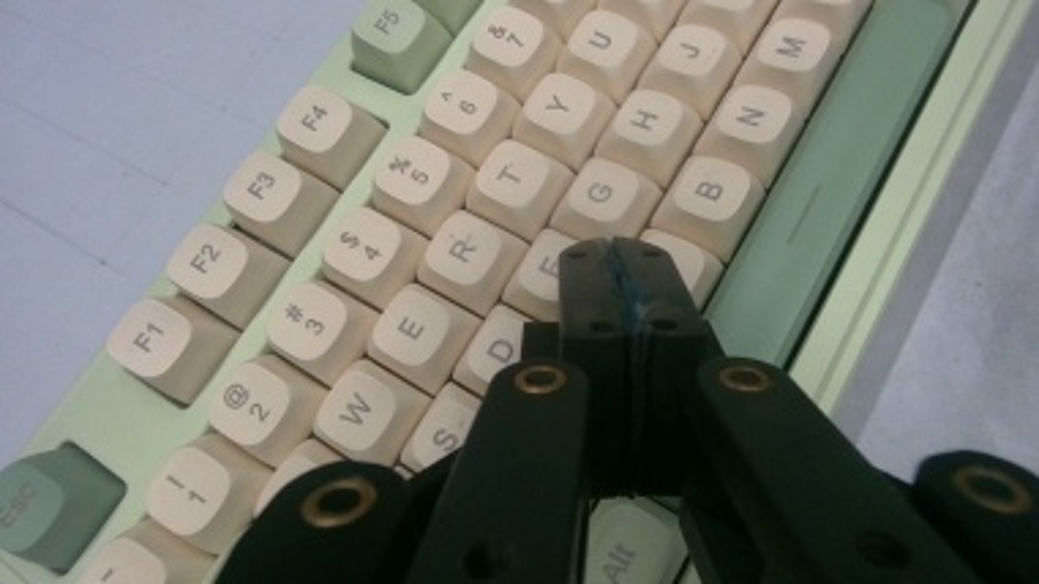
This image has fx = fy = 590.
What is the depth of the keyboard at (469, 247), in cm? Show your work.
Real size ≈ 20.7 cm
Endpoints: (85, 374), (997, 73)
Size in the image = sqrt((997 - 85)^2 + (374 - 73)^2) = 960 px
Distance = focal length * real size / size in the image = 590 * 20.7 / 960 = 12.7 cm
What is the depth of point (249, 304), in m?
0.125
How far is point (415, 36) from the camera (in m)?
0.134
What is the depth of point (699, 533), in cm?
8.0
